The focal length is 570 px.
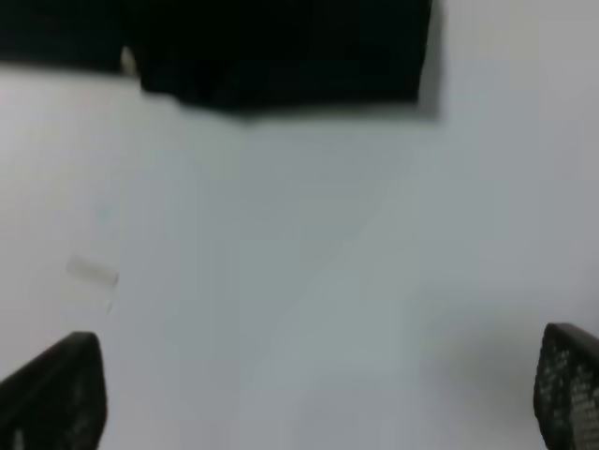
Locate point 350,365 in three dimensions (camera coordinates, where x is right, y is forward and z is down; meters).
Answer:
(0.031, 0.367, 0.090)

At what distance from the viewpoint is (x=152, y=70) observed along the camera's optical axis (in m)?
0.321

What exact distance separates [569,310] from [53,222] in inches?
12.97

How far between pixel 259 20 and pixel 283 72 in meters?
0.030

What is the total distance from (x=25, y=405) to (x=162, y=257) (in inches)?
10.29

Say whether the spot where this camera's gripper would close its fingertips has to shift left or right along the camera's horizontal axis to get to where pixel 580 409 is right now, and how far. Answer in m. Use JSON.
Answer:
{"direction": "right", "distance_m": 0.052}

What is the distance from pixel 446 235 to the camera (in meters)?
0.364

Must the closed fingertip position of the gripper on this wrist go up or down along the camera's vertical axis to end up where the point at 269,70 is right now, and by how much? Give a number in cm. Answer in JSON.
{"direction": "up", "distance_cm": 11.5}

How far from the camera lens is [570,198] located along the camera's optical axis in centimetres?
36.8

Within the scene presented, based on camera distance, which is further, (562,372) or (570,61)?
(570,61)

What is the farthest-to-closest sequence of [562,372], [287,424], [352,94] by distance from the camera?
[287,424] → [352,94] → [562,372]

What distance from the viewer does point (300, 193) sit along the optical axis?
0.355 metres

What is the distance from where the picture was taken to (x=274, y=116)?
34.9cm

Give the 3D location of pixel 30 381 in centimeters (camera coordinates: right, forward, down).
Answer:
(-4.6, 9.7, 2.6)

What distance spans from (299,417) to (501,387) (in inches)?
5.21

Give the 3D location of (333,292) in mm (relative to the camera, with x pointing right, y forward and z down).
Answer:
(20, 362, 43)

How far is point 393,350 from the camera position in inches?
14.51

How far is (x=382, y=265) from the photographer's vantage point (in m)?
0.363

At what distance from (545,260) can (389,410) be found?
13.9cm

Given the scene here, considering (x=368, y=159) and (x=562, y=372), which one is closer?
(x=562, y=372)

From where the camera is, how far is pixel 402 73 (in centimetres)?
31.2

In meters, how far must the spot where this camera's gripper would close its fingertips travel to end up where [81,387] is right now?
0.047

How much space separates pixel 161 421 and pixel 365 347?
137 mm

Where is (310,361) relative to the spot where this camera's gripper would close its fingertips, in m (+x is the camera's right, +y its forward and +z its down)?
(0.003, 0.245, 0.057)

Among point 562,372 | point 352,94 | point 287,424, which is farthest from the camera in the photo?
point 287,424

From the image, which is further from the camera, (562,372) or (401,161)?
(401,161)

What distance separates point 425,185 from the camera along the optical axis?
1.182 feet
